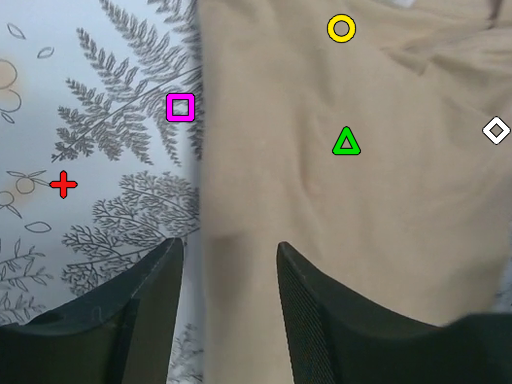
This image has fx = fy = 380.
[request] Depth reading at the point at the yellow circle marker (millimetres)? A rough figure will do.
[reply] It's roughly 208 mm from the lens.
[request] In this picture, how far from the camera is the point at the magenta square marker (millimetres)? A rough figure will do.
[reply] That's 172 mm.
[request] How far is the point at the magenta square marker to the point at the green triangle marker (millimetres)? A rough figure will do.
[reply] About 94 mm.
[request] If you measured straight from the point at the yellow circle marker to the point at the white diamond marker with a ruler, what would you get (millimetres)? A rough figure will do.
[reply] Straight line: 142 mm.
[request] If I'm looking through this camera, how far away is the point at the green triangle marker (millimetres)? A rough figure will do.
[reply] Roughly 214 mm.
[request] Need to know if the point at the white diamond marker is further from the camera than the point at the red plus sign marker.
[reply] yes
